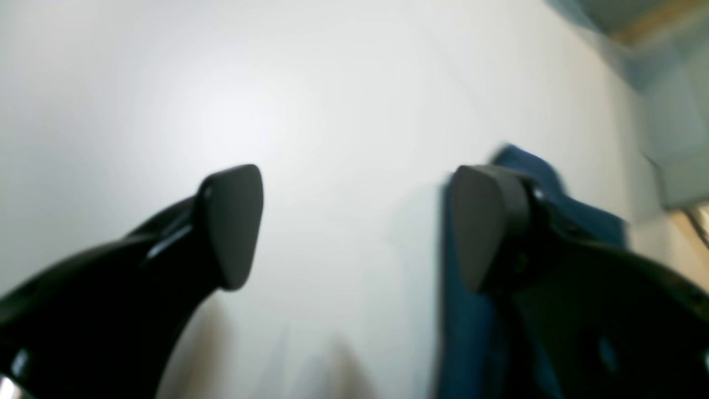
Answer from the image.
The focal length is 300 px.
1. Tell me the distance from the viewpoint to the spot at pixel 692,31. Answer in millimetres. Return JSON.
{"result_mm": 599}
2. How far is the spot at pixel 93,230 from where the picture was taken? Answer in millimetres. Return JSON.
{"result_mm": 141}
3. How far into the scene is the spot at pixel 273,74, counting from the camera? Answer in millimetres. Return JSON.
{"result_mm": 217}
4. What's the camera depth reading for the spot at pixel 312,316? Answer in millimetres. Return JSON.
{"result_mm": 175}
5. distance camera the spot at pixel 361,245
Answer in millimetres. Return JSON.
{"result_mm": 206}
